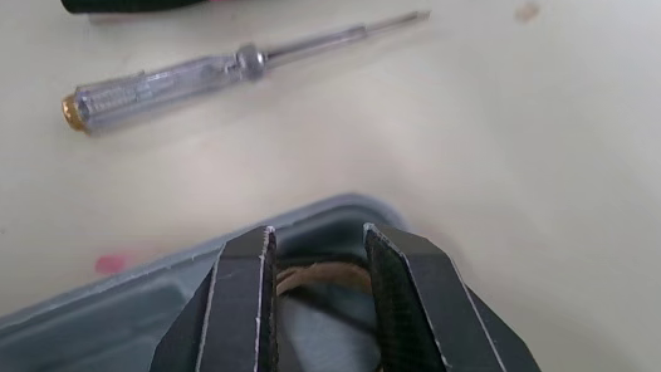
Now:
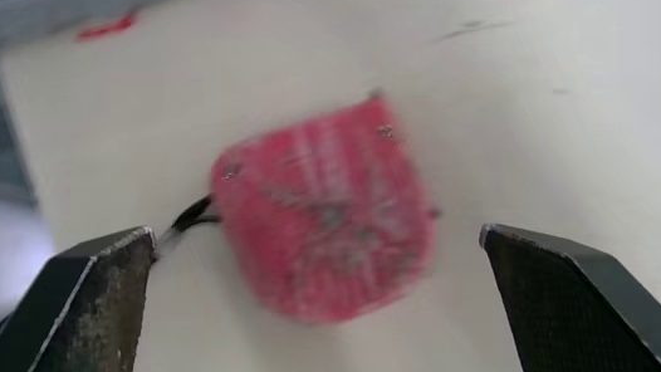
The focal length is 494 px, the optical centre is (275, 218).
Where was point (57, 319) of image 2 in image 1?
on the gripper
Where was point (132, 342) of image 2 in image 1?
on the gripper
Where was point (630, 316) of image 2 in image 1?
on the gripper
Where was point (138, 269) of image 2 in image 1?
on the gripper
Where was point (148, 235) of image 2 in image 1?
on the gripper
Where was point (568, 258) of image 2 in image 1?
on the gripper
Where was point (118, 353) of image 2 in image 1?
on the gripper
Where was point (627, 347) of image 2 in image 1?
on the gripper
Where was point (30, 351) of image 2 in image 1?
on the gripper
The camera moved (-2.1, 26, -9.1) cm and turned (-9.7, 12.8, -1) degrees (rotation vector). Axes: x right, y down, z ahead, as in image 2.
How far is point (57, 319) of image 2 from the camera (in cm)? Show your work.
Same point in image 1: it moves with the camera, so can't triangulate
Depth ≈ 6.0 cm
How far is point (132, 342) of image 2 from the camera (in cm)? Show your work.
Same point in image 1: it moves with the camera, so can't triangulate
Depth ≈ 8.4 cm
